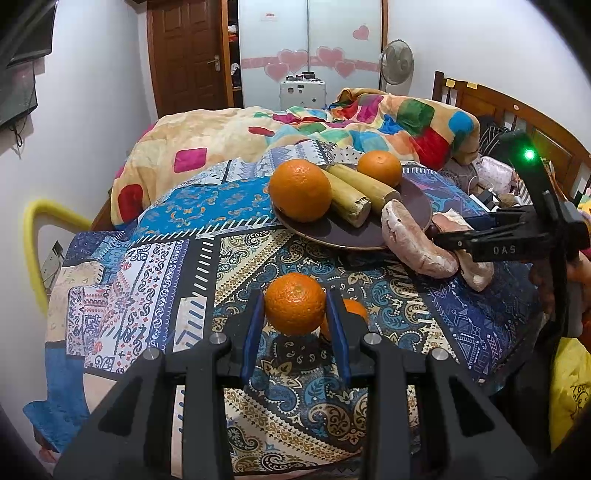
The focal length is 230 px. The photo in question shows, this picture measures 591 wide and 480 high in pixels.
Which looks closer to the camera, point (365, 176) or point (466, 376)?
point (466, 376)

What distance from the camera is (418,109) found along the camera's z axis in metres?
0.62

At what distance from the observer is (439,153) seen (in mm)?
577

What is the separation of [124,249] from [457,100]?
6.321 ft

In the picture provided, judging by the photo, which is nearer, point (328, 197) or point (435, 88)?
point (328, 197)

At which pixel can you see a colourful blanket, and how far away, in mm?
(296,137), 514 mm

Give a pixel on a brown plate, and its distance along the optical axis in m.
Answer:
[414, 207], 0.254 m

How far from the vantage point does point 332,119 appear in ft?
3.18

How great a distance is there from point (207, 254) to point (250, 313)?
15.3cm

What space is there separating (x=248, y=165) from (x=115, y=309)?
0.43 meters

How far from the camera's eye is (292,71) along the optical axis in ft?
5.39

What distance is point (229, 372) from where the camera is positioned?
6.1 centimetres

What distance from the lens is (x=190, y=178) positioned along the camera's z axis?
473 mm

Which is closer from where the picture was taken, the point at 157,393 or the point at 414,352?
the point at 157,393

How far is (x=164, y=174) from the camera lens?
20.36 inches

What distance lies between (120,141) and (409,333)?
7.255 ft

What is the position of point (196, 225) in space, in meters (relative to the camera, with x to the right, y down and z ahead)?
(-0.124, -0.017, 0.263)

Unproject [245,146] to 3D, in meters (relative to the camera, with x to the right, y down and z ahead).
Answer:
(-0.132, -0.237, 0.545)

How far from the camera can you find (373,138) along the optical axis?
61.9 cm
